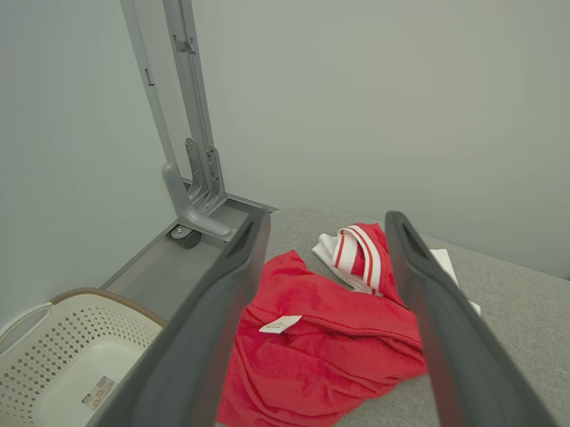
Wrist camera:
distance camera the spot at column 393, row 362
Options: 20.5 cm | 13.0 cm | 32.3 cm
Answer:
20.5 cm
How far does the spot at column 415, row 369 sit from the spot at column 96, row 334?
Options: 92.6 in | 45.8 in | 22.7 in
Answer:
22.7 in
